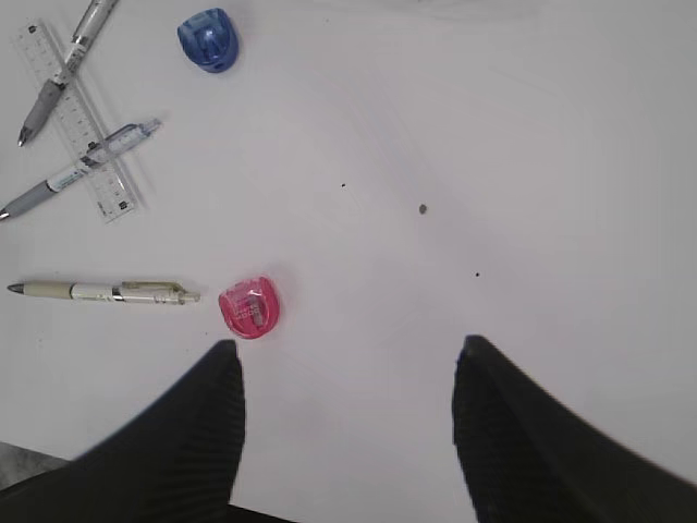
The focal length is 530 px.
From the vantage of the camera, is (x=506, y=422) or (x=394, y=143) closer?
(x=506, y=422)

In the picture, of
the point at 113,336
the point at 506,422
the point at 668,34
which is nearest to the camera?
the point at 506,422

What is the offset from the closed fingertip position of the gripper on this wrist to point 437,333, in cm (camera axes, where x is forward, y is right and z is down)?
(24.9, 6.1, 3.9)

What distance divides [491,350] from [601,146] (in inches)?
11.57

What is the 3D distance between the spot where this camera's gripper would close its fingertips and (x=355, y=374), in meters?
0.266

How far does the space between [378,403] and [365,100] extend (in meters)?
0.213

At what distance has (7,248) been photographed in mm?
414

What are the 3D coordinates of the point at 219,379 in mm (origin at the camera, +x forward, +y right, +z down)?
(98, -24, 25)

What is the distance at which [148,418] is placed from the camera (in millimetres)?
85

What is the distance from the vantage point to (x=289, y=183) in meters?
0.385

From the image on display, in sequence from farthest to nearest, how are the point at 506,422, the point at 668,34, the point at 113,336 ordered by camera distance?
the point at 113,336 > the point at 668,34 > the point at 506,422

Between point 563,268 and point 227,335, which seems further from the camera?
point 227,335

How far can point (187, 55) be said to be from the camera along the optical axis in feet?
1.245

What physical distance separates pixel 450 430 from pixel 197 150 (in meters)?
0.269

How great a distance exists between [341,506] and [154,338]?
18.1cm

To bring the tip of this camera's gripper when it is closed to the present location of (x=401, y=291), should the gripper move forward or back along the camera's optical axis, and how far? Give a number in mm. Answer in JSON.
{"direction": "forward", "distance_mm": 253}

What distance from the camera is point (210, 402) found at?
3.65 inches

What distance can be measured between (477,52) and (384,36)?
65mm

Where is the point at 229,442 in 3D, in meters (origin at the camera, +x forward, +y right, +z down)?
(0.105, -0.024, 0.039)

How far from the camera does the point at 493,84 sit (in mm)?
366

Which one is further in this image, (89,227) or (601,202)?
(89,227)

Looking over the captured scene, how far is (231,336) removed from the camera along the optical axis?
39.1 cm

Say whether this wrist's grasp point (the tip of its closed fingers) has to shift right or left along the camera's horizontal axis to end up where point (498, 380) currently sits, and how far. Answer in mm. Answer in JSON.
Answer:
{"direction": "right", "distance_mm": 27}

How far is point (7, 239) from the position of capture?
0.414 meters

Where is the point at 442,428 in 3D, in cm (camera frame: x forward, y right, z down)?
(36.9, 6.3, 12.9)

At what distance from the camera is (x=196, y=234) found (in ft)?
1.295

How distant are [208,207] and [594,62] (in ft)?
0.932
